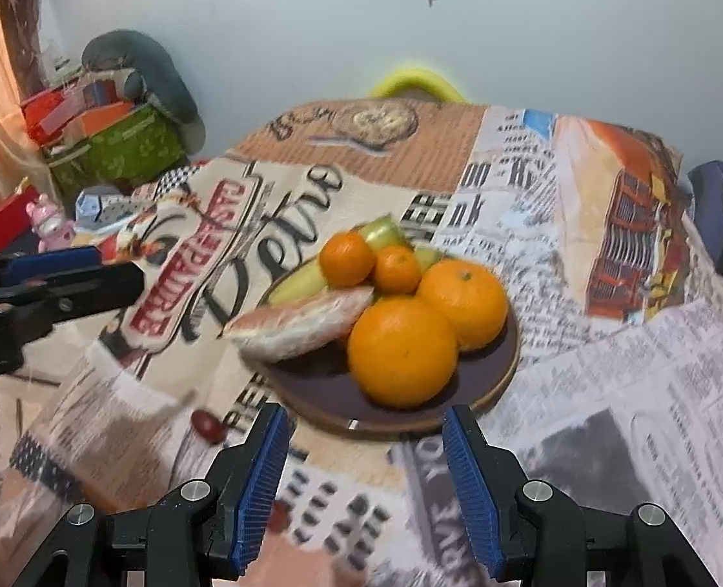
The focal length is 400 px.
Tell me the distance between the camera and the spot at pixel (535, 61). (in inches) Number only.

39.8

How far away from the viewer does the spot at pixel (565, 243) sit, in inches? Number only.

13.3

20 inches — is the dark round plate at (497, 362) closer than that to the camera? Return a boolean.

true

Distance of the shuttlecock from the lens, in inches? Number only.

not in this picture

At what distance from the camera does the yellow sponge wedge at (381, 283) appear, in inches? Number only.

not found

